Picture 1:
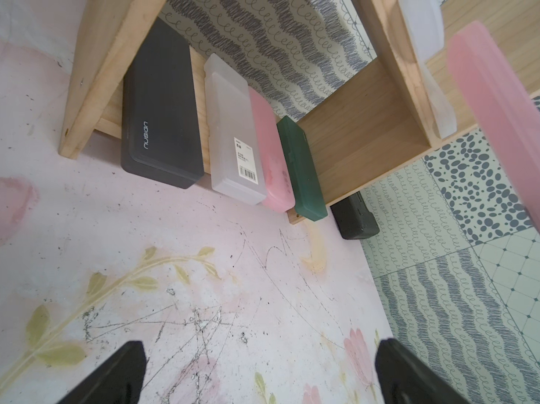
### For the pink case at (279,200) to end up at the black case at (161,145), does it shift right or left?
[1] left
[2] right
1

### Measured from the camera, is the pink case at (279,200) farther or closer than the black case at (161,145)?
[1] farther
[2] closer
1

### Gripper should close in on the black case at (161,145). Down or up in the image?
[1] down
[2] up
2

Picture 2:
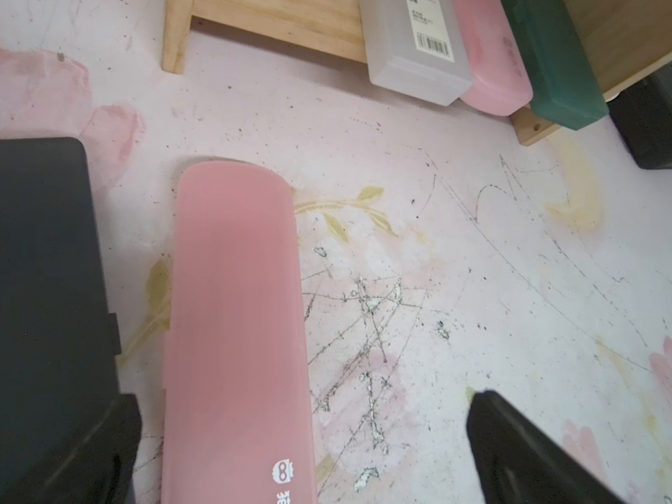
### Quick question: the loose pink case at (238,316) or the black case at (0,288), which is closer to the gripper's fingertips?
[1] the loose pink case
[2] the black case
1

